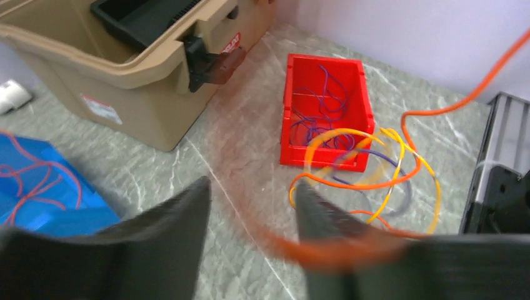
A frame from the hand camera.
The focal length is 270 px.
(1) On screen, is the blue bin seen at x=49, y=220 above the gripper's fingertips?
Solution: No.
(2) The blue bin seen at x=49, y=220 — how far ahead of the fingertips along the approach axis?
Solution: 0.019m.
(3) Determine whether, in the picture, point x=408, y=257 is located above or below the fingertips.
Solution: Below.
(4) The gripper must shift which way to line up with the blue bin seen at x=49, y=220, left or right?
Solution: Left.
